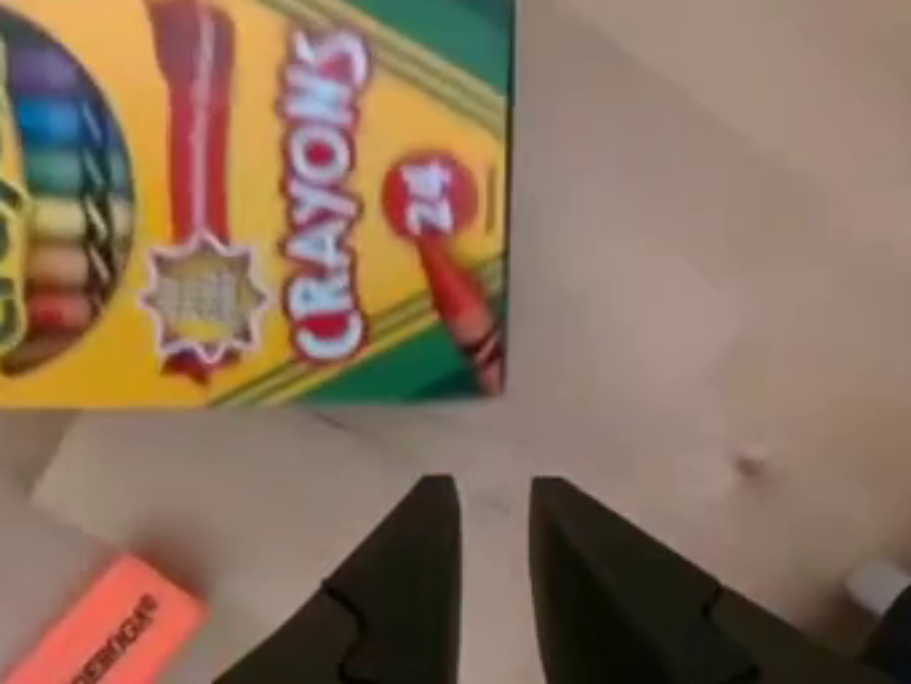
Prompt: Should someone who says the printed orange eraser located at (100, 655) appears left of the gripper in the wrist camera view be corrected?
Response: no

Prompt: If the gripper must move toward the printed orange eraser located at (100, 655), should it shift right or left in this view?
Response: left

